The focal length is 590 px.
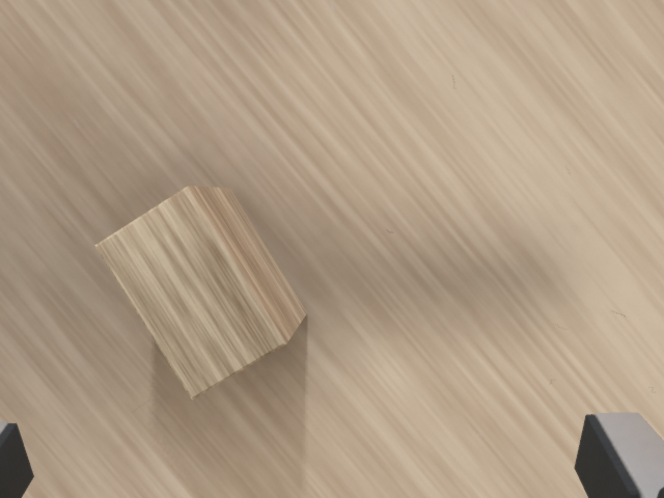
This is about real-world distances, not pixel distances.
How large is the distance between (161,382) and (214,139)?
0.268 feet

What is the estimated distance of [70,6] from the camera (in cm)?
18.8

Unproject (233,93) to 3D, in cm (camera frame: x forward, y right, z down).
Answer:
(18.6, -3.1, -4.9)

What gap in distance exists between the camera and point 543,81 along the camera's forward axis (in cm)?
17.7

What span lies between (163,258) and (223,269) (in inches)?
0.61

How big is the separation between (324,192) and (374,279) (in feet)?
0.10

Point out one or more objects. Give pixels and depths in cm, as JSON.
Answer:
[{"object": "block", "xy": [203, 285], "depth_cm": 14.9}]

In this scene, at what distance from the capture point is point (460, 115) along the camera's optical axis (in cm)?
18.0

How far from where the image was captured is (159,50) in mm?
187

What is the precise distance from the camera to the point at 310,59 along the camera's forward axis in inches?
7.19

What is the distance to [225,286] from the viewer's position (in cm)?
14.8

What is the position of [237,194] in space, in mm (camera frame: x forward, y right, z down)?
(188, -30, -17)

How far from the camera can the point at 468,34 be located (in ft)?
0.58

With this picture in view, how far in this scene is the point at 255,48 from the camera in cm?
18.4

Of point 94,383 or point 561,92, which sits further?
point 94,383

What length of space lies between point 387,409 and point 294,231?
65mm
